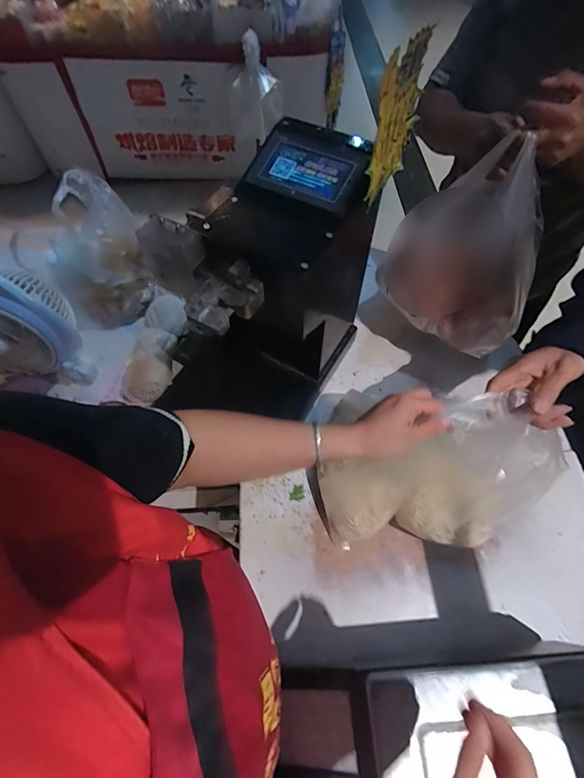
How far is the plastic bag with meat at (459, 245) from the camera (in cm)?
61.9
